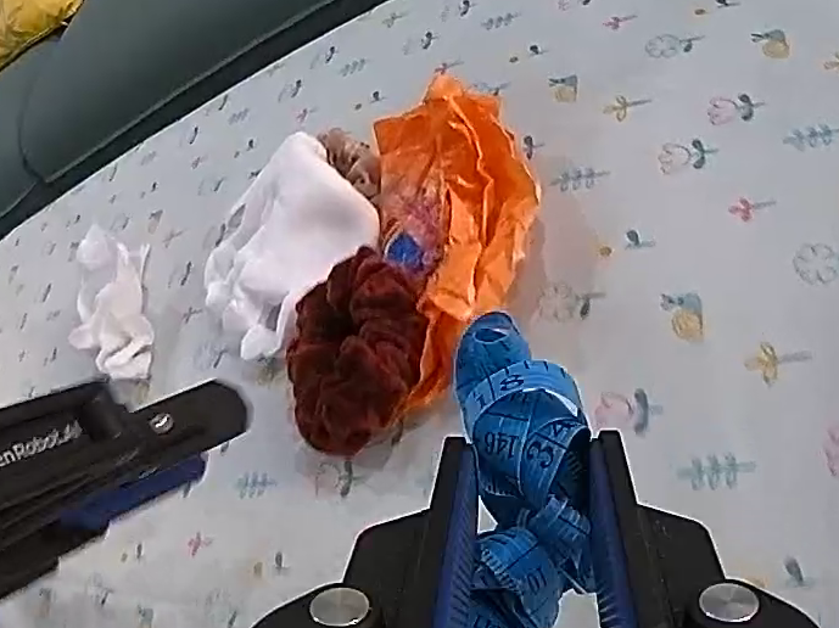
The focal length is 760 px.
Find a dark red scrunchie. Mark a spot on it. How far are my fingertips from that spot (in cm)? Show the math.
Where the fingertips would meet: pixel (539, 486), depth ≈ 12.9 cm
Dark red scrunchie: pixel (356, 345), depth ≈ 26.8 cm
Ahead = object depth − fingertip depth = 26.8 − 12.9 = 13.9 cm
Right of the fingertips ≈ -6.5 cm
Down from the fingertips ≈ -1.2 cm
Distance = √(ahead² + right² + down²) = √(13.9² + (-6.5)² + (-1.2)²) = 15.4 cm
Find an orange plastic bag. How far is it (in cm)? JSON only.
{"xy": [457, 186], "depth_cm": 29.7}
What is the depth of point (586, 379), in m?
0.263
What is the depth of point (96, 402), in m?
0.151
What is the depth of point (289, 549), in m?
0.277
